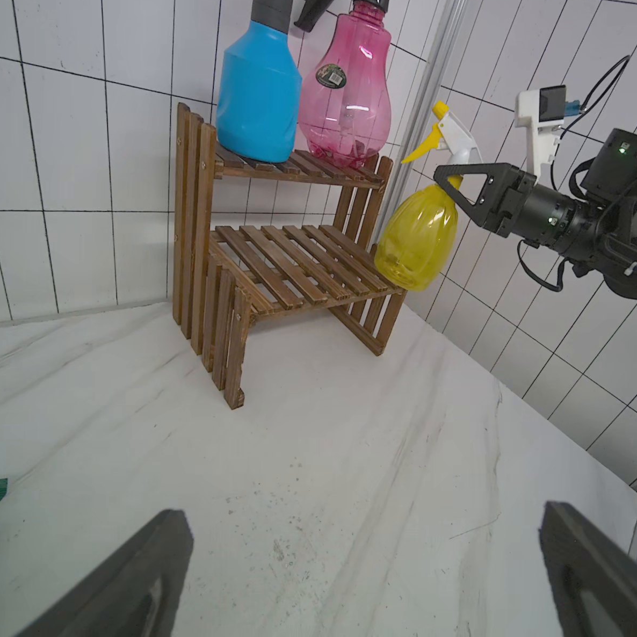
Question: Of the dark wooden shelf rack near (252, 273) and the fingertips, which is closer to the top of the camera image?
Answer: The dark wooden shelf rack near (252, 273) is nearer the top of the camera image than the fingertips.

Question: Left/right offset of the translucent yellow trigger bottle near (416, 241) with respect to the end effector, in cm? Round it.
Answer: Laterally, the translucent yellow trigger bottle near (416, 241) lies away from the gripper tips by 7 cm right.

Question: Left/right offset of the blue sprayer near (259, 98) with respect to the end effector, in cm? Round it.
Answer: Laterally, the blue sprayer near (259, 98) lies away from the gripper tips by 10 cm left.

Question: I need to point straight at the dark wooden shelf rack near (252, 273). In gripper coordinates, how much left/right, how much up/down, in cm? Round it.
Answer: In the gripper's frame, pointing the fingers straight at the dark wooden shelf rack near (252, 273) calls for a shift of 13 cm left and 8 cm down.

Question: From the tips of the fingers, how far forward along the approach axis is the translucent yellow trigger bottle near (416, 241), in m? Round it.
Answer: The along-axis distance from the fingertips to the translucent yellow trigger bottle near (416, 241) works out to 0.32 m.

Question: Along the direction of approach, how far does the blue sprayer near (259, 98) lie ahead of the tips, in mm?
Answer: The approach-axis offset between the TCP and the blue sprayer near (259, 98) is 397 mm.

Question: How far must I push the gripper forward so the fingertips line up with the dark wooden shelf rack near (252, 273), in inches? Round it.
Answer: Along the gripper's pointing direction, the dark wooden shelf rack near (252, 273) lies ahead of the fingertips by 15 in.

